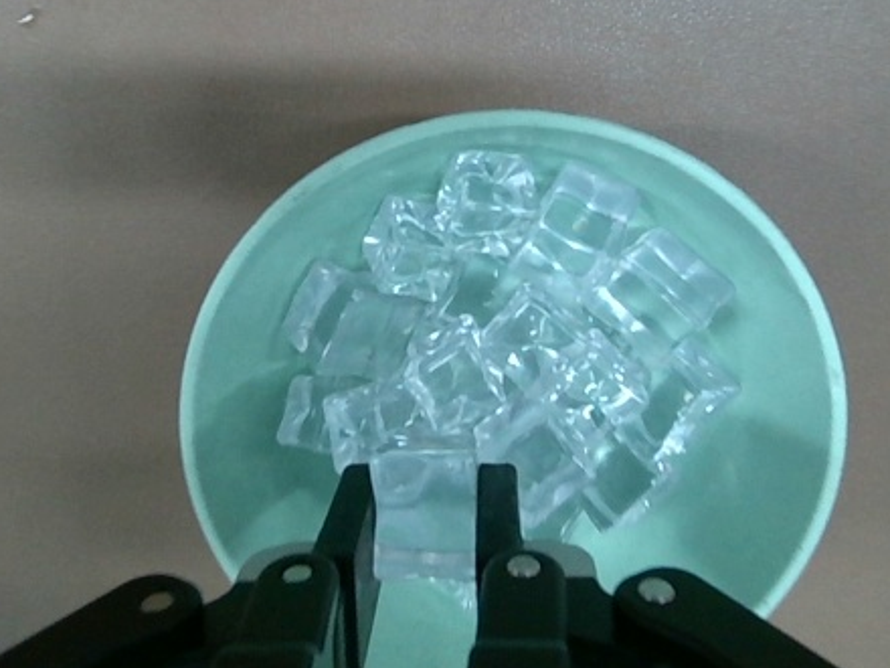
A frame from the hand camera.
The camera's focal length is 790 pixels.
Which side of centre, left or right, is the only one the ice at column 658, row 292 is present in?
right
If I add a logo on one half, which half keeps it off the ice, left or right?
left
